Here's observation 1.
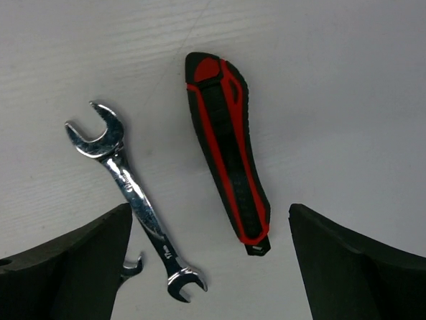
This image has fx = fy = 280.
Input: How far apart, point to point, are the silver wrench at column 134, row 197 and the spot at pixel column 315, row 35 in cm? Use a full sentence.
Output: The silver wrench at column 134, row 197 and the spot at pixel column 315, row 35 are 17.0cm apart.
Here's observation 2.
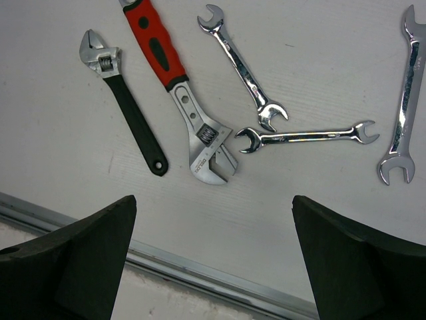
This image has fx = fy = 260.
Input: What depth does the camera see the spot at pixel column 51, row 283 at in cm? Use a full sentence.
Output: From the lens, the spot at pixel column 51, row 283 is about 7.4cm away.
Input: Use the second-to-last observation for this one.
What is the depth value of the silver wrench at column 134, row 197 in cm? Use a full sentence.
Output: Seen from the camera, the silver wrench at column 134, row 197 lies at a depth of 21.1cm.
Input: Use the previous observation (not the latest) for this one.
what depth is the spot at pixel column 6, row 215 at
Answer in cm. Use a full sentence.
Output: The estimated depth of the spot at pixel column 6, row 215 from the camera is 20.9cm.
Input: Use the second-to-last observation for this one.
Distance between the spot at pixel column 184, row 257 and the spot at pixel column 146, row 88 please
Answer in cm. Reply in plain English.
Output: Straight-line distance, the spot at pixel column 184, row 257 to the spot at pixel column 146, row 88: 13.8cm.
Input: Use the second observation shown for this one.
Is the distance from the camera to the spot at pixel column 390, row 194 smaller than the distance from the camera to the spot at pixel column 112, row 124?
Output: Yep
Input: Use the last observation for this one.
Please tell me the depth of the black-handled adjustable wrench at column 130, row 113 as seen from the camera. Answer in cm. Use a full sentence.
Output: The camera is separated from the black-handled adjustable wrench at column 130, row 113 by 30.7cm.
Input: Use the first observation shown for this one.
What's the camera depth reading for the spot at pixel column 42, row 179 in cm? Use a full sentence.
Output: From where the picture was taken, the spot at pixel column 42, row 179 is about 20.3cm away.
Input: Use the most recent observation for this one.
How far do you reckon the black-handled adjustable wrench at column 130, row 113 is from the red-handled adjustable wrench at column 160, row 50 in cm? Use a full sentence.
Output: The vector from the black-handled adjustable wrench at column 130, row 113 to the red-handled adjustable wrench at column 160, row 50 has a length of 8.0cm.
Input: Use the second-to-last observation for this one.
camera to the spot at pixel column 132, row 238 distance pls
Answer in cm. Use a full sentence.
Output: Judging by eye, the spot at pixel column 132, row 238 is 22.4cm from the camera.
